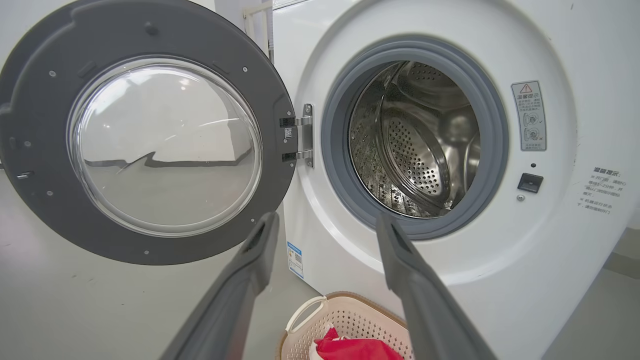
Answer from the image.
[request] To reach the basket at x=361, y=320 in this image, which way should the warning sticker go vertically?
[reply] down
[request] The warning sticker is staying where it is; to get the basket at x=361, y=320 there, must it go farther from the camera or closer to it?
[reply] closer
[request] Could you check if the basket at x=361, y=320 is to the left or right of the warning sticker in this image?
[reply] left
